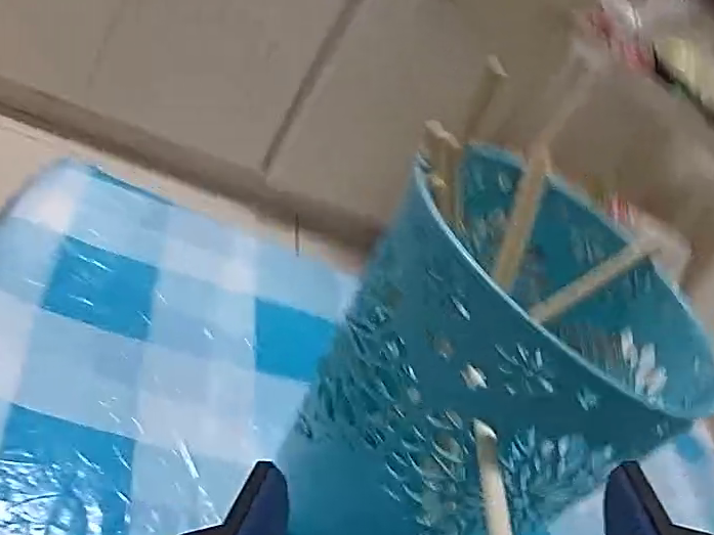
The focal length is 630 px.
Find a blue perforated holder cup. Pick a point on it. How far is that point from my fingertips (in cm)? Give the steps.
Where the fingertips would meet: at (441, 477), depth ≈ 13.1 cm
Blue perforated holder cup: at (432, 352), depth ≈ 18.3 cm
Forward = object depth - fingertip depth = 18.3 - 13.1 = 5.2 cm
Right of the fingertips ≈ -0.3 cm
Down from the fingertips ≈ -2.3 cm
Total distance = sqrt(forward^2 + right^2 + down^2) = sqrt(5.2^2 + (-0.3)^2 + (-2.3)^2) = 5.7 cm
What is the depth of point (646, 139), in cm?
122.8
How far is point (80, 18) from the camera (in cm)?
88.6
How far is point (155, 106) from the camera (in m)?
1.032
